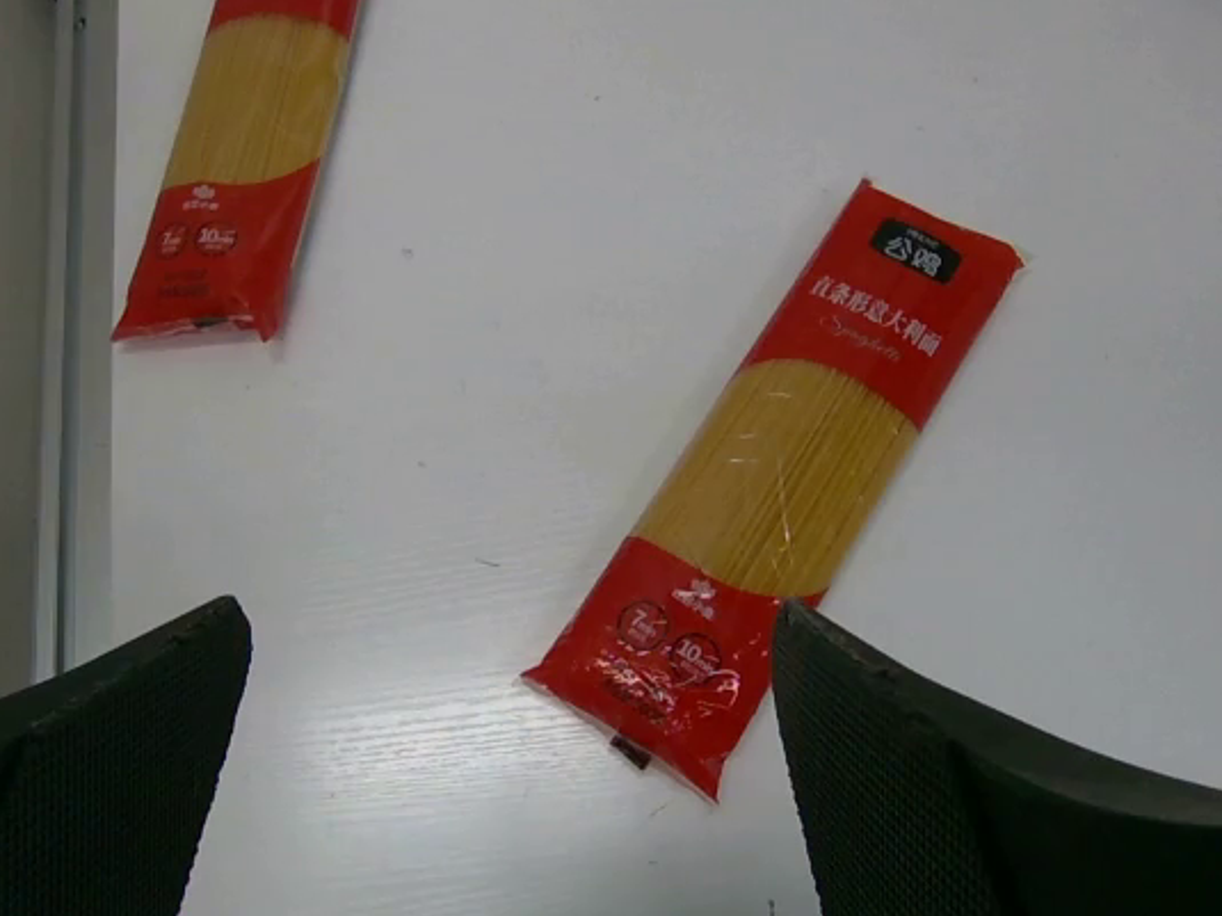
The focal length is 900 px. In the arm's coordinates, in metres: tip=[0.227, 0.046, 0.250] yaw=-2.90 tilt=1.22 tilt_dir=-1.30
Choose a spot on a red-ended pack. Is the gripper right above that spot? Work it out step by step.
Red-ended pack: at (231, 209)
Going straight down, the gripper lands at: (562, 743)
Gap right in the image ≈ -0.158 m
Gap up in the image ≈ 0.243 m
Image right, in the arm's axes = (cos(yaw), sin(yaw)) = (cos(-2.90), sin(-2.90)) = (-0.971, -0.239)
Image up, in the arm's axes = (-sin(yaw), cos(yaw)) = (0.239, -0.971)
Move = gap right × image right + gap up × image up = -0.158 × (-0.971, -0.239) + 0.243 × (0.239, -0.971) = (0.211, -0.198) m
New position = tip + move = (0.227, 0.046) + (0.211, -0.198) = (0.438, -0.152) m
Length of the move = √(0.211² + (-0.198)²) = 0.289 m
Lined up (within 0.02 m)? 0.289 ≥ 0.02, so no
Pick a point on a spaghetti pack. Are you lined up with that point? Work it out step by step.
Spaghetti pack: at (770, 494)
Going straight down, the gripper lands at: (562, 743)
Gap right in the image ≈ 0.087 m
Gap up in the image ≈ 0.098 m
Image right, in the arm's axes = (cos(yaw), sin(yaw)) = (cos(-2.90), sin(-2.90)) = (-0.971, -0.239)
Image up, in the arm's axes = (-sin(yaw), cos(yaw)) = (0.239, -0.971)
Move = gap right × image right + gap up × image up = 0.087 × (-0.971, -0.239) + 0.098 × (0.239, -0.971) = (-0.061, -0.116) m
New position = tip + move = (0.227, 0.046) + (-0.061, -0.116) = (0.166, -0.070) m
Length of the move = √((-0.061)² + (-0.116)²) = 0.131 m
Lined up (within 0.02 m)? 0.131 ≥ 0.02, so no
